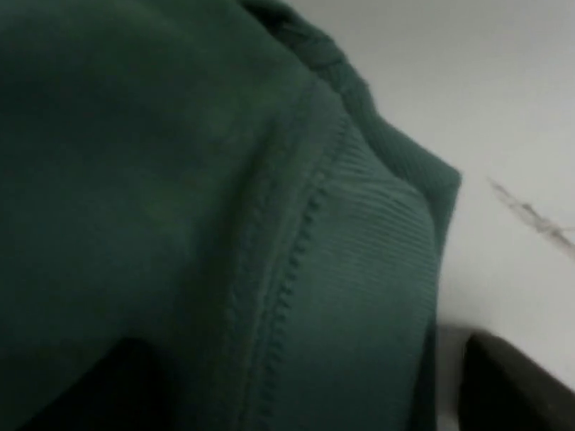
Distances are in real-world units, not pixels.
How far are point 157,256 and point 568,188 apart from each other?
71 mm

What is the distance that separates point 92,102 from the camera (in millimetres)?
111

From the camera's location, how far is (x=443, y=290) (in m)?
0.117

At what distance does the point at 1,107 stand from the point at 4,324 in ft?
0.131

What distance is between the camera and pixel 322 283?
0.349 ft

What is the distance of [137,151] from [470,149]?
0.188 feet

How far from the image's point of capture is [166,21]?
0.109m

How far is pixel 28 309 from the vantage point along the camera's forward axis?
11.9 centimetres

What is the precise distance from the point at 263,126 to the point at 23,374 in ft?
0.215

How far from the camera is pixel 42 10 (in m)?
0.110

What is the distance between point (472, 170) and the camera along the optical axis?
0.110m

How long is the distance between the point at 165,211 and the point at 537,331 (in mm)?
70

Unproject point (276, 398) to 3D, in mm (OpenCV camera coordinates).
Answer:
(-2, 31, 108)

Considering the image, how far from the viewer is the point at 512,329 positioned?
11.7cm

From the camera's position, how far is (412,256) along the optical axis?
0.109 metres

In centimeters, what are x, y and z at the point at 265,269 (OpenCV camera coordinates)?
(-0.4, 0.9, 10.4)

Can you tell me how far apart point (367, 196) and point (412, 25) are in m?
0.029

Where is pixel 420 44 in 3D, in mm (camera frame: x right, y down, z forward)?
(22, -28, 106)
